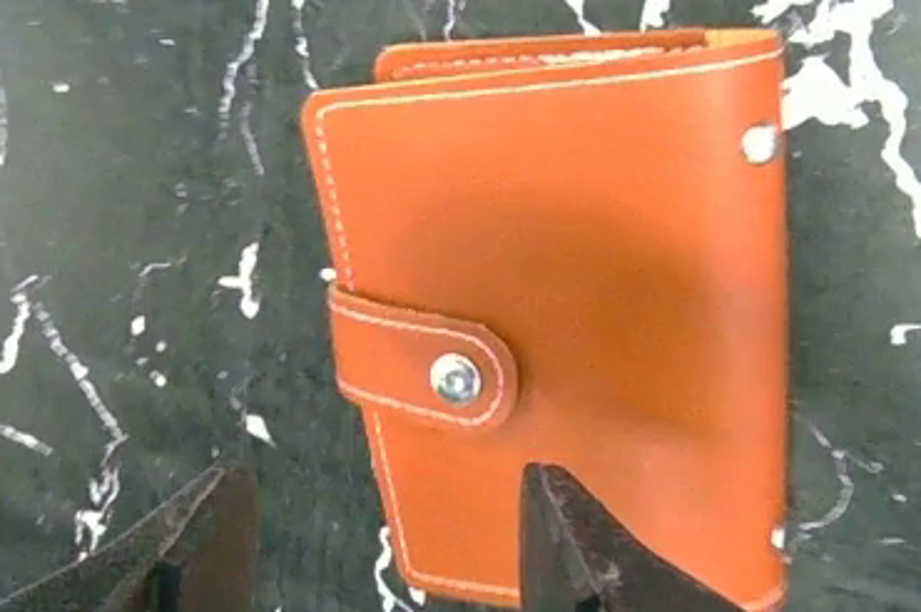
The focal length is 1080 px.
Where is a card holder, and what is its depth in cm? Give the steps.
Position in the image: (548, 172)
Edge pixels: (331, 335), (784, 319)
Span in pixels = √((784 − 331)² + (335 − 319)²) = 453 px
Real span ≈ 8.1 cm
Distance = focal length × real span ÷ span in pixels = 1080 × 8.1 ÷ 453 = 19.3 cm
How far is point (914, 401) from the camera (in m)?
0.19
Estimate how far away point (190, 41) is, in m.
0.21
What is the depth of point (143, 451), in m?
0.26
